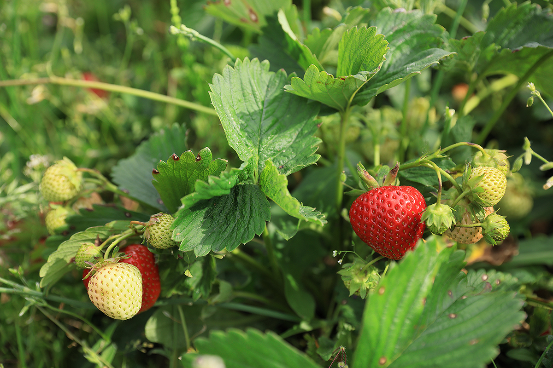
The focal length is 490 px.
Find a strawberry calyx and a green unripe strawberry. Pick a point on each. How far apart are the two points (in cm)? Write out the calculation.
Strawberry calyx: pixel (100, 265), depth ≈ 21.0 cm
Green unripe strawberry: pixel (116, 290), depth ≈ 19.8 cm
Offset across the image ≈ 1.3 cm
Depth offset = 21.0 − 19.8 = 1.2 cm
Distance = √(offset across the image² + depth offset²) = √(1.3² + 1.2²) = 1.8 cm
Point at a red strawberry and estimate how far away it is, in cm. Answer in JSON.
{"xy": [144, 271], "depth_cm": 22.0}
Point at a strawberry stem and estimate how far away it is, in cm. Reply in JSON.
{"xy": [117, 241], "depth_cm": 21.0}
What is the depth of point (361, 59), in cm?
21.6
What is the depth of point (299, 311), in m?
0.259
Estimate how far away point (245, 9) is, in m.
0.275
